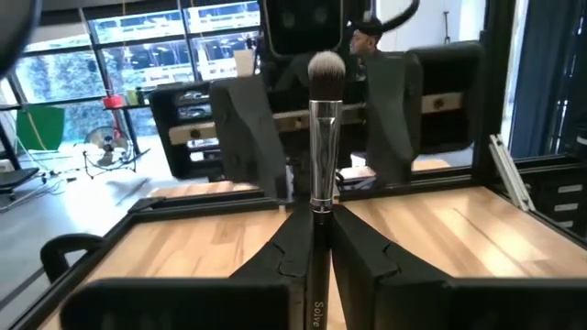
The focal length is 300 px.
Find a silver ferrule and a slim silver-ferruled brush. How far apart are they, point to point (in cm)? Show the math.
Silver ferrule: at (325, 109), depth: about 9.3 cm
Slim silver-ferruled brush: at (326, 64), depth: about 9.0 cm
Difference in the image plane: about 1.3 cm
Depth difference = 9.3 - 9.0 = 0.3 cm
Distance = sqrt(difference in the image plane^2 + depth difference^2) = sqrt(1.3^2 + 0.3^2) = 1.3 cm
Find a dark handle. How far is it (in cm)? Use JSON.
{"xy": [68, 243], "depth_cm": 49.2}
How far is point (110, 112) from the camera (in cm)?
383.4
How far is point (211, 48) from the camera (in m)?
3.742
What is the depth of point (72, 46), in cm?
375.9
